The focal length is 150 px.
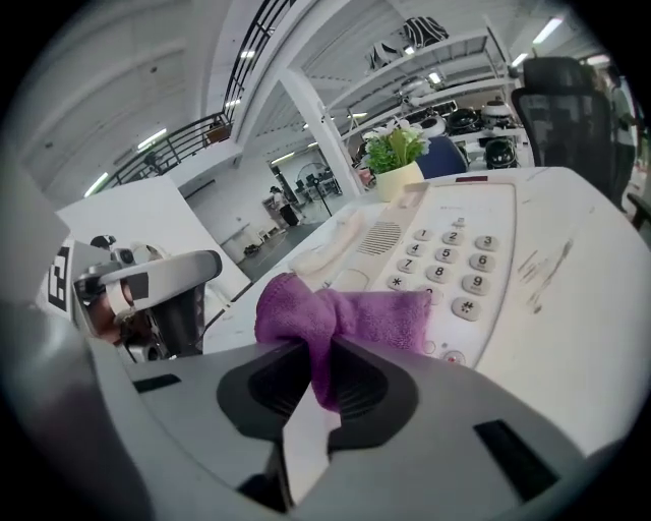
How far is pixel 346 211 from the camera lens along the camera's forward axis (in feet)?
1.671

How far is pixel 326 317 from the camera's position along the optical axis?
0.099m

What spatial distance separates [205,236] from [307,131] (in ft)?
17.190

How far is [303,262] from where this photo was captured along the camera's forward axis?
0.247 m

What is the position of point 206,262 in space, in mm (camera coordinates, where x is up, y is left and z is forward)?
(-3, 96, 109)

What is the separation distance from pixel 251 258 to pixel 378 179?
4094 millimetres

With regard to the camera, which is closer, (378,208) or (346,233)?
(346,233)

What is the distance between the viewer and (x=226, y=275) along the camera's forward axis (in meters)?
2.122

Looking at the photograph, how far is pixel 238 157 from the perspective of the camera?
11.766 feet

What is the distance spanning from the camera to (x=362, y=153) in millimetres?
1703

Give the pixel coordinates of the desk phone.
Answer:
[458, 254]

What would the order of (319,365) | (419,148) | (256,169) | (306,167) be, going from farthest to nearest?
(306,167) → (256,169) → (419,148) → (319,365)

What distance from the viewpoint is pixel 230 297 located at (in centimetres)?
216.0

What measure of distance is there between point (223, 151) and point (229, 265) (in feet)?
9.752

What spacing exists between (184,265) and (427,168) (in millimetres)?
1162

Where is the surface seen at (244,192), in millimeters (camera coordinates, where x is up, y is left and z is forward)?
(2072, 2488, 4339)

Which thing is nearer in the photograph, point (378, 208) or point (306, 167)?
point (378, 208)

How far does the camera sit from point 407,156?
0.294 m

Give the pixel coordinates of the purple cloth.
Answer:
[347, 313]
